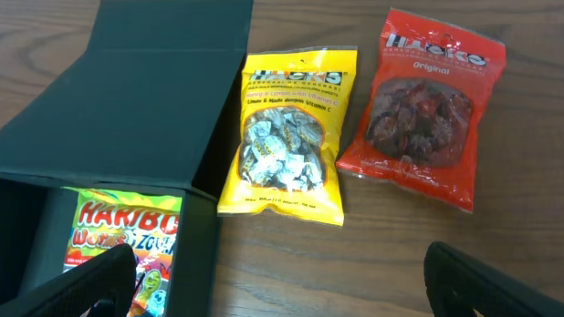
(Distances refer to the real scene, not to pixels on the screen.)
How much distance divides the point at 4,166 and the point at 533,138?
450 millimetres

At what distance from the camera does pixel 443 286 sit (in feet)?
0.274

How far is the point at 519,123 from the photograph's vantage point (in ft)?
0.887

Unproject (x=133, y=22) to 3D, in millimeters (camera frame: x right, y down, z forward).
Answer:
(-180, -165, 352)

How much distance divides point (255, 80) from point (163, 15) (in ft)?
0.534

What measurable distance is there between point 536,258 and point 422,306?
10.0 cm

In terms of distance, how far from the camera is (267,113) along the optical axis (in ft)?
0.873

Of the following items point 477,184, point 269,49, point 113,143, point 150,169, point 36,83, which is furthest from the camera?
point 36,83

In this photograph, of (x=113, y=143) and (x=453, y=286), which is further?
(x=113, y=143)

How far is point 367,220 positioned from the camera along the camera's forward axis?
26.5 centimetres

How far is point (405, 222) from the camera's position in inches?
10.24

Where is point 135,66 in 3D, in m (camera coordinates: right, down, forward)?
(-0.159, -0.100, 0.316)

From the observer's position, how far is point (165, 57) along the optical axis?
0.324m

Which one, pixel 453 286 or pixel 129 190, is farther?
pixel 129 190

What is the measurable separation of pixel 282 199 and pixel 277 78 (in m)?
0.115

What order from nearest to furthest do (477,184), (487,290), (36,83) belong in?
(487,290) → (477,184) → (36,83)

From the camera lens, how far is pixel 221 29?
333 mm

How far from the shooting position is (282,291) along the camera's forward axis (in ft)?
0.847

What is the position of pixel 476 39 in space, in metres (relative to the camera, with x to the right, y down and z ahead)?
(0.183, -0.112, 0.280)

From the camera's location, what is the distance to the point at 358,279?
253mm

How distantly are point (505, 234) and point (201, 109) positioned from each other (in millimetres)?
279

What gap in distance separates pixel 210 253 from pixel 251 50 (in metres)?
0.214
